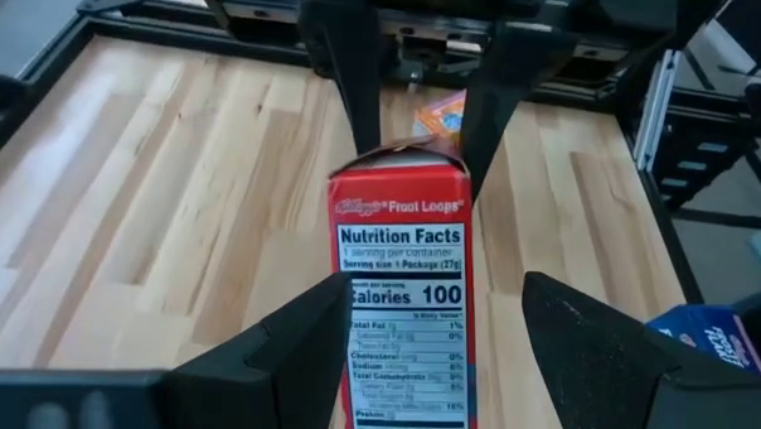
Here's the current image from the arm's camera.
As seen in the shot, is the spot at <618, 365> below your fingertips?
yes

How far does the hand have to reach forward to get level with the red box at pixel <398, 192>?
approximately 10 millimetres

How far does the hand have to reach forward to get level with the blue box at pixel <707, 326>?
approximately 141 millimetres

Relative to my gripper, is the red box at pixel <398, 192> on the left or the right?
left

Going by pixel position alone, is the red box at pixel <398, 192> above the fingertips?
yes

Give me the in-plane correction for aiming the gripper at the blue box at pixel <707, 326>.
197 millimetres to the right, 108 millimetres down

